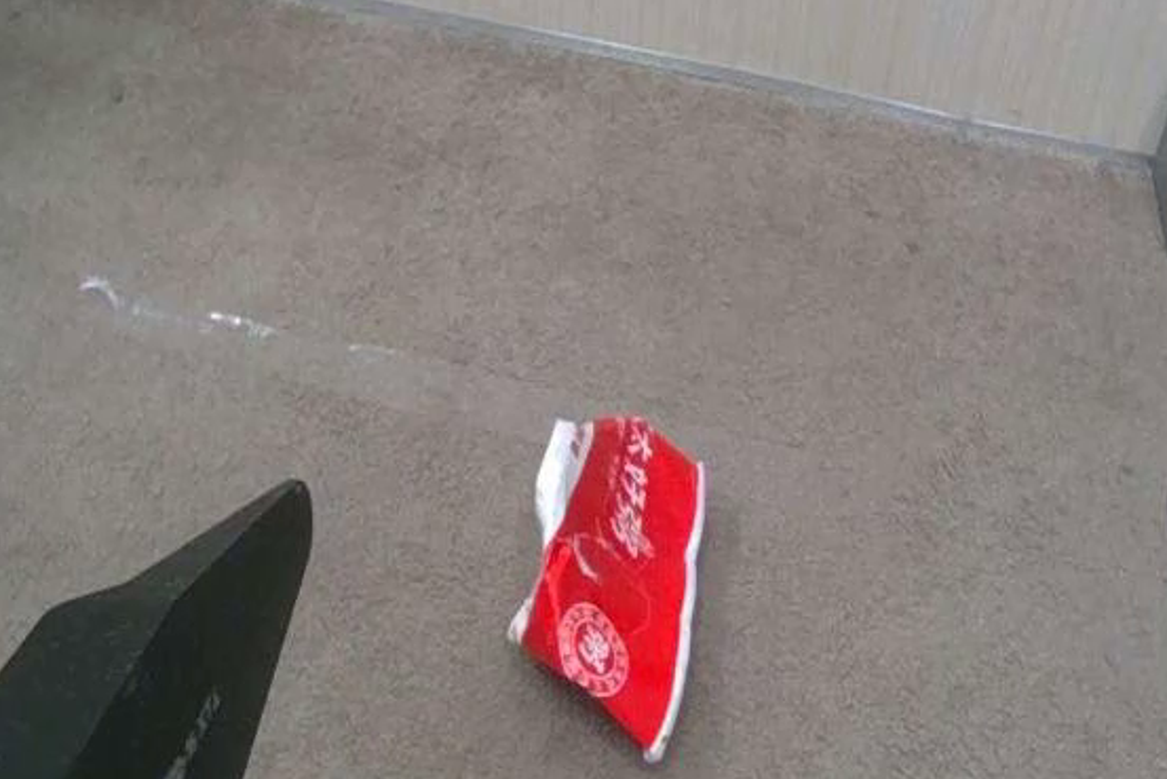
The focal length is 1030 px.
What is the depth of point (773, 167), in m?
0.892
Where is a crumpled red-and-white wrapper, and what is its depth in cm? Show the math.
Pixel: (615, 579)
Endpoints: (590, 699), (638, 418)
Size in pixels = √((638 − 590)² + (699 − 418)²) = 285 px
True size ≈ 15.1 cm
Depth = focal length × true size / size in pixels = 1030 × 15.1 / 285 = 54.6 cm
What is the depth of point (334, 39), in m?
0.946
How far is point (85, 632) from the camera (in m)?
0.094
